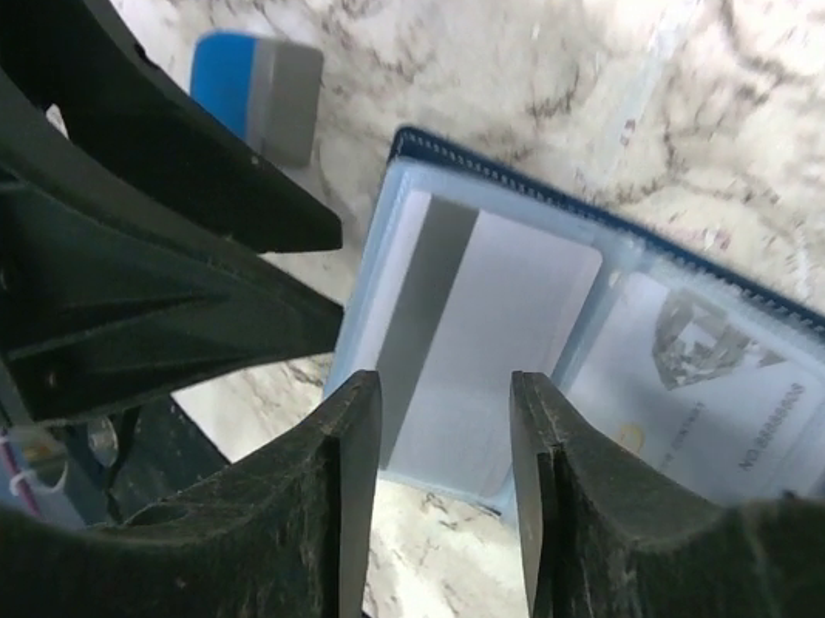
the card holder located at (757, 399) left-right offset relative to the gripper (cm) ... 7.2 right
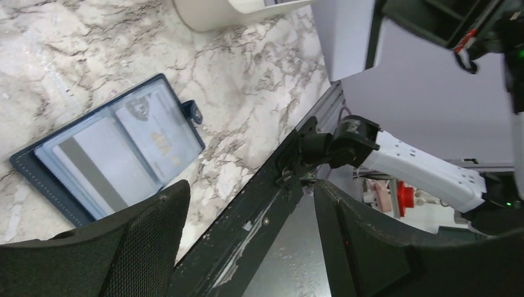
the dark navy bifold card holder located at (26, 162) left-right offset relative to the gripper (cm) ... 16.8 left
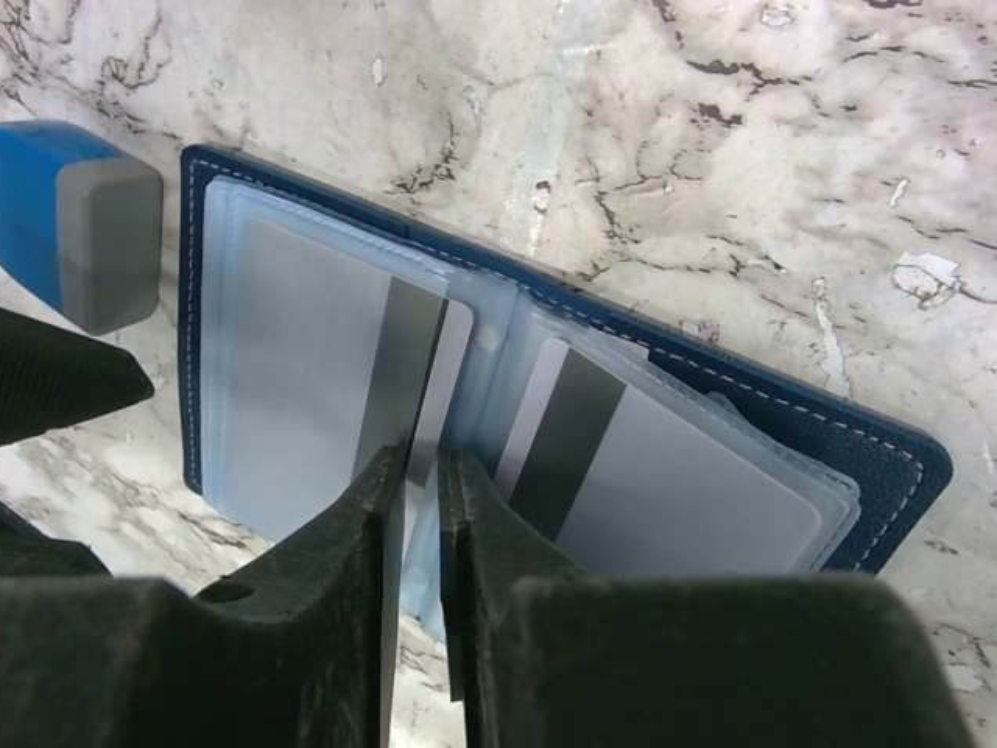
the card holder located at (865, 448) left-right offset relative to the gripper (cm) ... 7.2 right
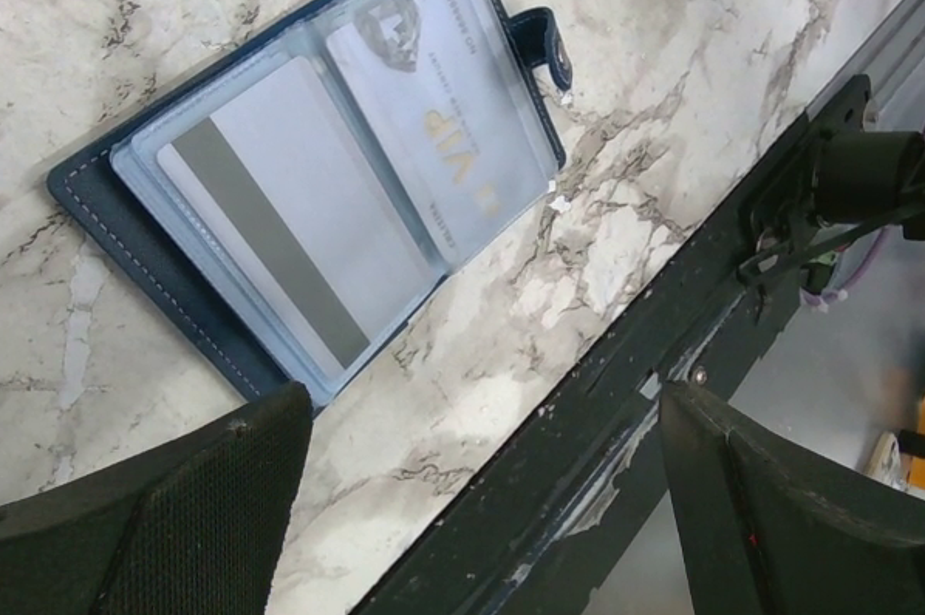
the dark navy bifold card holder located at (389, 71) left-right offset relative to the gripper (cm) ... 3.2 left
